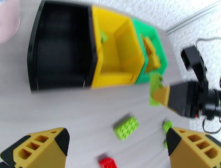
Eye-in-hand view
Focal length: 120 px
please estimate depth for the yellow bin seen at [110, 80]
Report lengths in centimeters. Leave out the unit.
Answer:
24.4
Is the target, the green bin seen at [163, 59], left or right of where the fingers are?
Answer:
right
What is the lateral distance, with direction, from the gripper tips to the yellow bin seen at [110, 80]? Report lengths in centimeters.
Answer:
0.8 left
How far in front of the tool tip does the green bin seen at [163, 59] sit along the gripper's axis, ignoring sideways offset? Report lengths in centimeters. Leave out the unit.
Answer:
27.4
